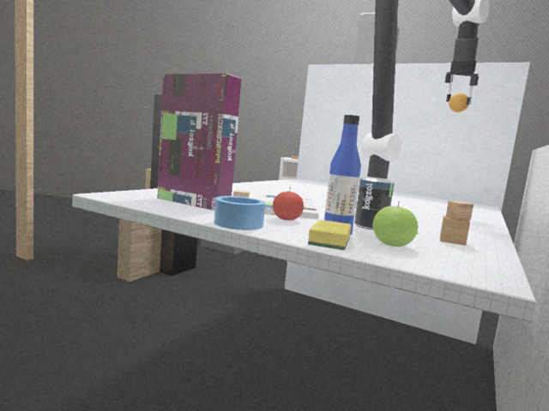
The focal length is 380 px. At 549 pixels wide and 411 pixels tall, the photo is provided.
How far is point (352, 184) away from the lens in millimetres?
734

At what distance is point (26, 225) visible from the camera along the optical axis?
2.106 metres

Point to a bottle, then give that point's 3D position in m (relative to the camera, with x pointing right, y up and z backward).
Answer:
[344,175], at (0.133, 0.056, -0.729)

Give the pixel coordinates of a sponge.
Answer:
(329, 235)

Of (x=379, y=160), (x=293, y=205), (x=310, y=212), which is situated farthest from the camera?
(x=379, y=160)

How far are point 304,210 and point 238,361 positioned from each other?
2.387 feet

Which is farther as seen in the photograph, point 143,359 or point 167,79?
point 143,359

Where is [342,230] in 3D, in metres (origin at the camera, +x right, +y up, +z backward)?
(0.116, -0.043, -0.651)

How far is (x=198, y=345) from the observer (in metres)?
1.438

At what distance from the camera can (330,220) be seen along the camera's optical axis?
75.0 centimetres

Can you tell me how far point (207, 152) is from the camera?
34.15 inches

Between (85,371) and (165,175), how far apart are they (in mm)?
742

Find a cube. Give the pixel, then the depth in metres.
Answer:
[459, 210], 0.764 metres

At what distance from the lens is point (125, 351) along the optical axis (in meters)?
1.352

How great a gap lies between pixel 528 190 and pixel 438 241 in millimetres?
887

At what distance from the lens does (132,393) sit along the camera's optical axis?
1.139m

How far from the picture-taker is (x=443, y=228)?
0.774 meters

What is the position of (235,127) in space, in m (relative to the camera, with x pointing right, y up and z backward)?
(-0.090, 0.180, -0.880)

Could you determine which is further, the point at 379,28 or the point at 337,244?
the point at 379,28

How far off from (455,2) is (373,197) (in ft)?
2.176
